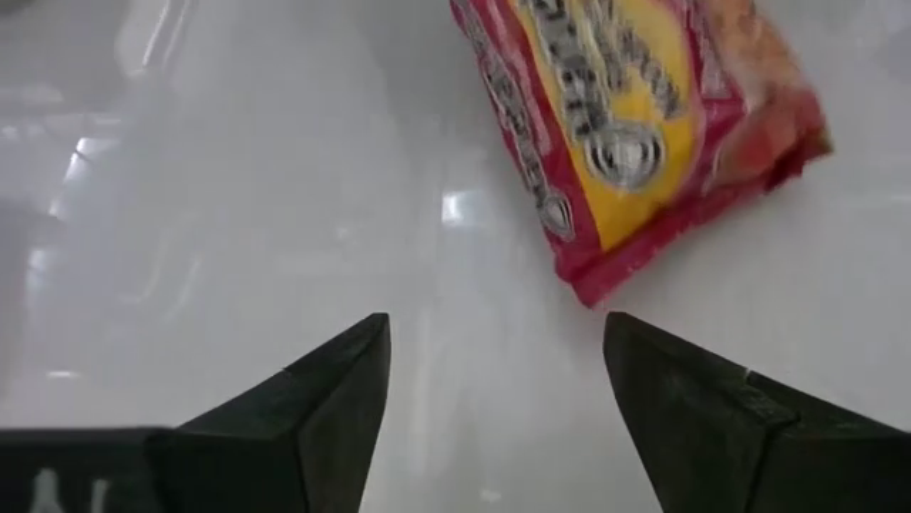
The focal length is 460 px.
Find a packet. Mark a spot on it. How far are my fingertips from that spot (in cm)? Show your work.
Where the fingertips would meet: pixel (502, 341), depth ≈ 11.0 cm
Packet: pixel (652, 97), depth ≈ 13.8 cm
Ahead = object depth - fingertip depth = 13.8 - 11.0 = 2.8 cm
Right of the fingertips ≈ 4.8 cm
Down from the fingertips ≈ -6.8 cm
Distance = sqrt(ahead^2 + right^2 + down^2) = sqrt(2.8^2 + 4.8^2 + (-6.8)^2) = 8.8 cm
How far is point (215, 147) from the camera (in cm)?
22.9
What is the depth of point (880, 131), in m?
0.182
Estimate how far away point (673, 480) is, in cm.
8.0
